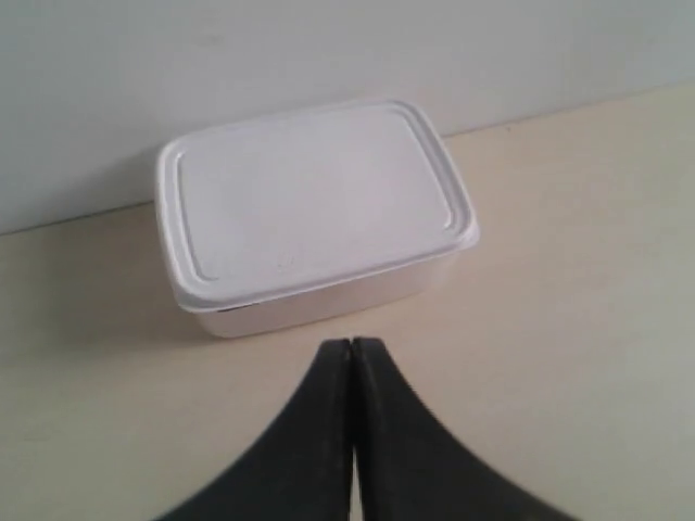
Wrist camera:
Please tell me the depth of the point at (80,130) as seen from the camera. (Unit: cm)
About 31.7cm.

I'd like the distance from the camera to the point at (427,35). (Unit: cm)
It's about 33.5cm away.

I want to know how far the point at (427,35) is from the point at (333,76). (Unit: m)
Straight line: 0.063m.

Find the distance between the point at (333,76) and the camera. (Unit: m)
Around 0.343m.

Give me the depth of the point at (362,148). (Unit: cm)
It's roughly 35.0cm from the lens.

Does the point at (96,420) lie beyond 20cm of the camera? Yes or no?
Yes

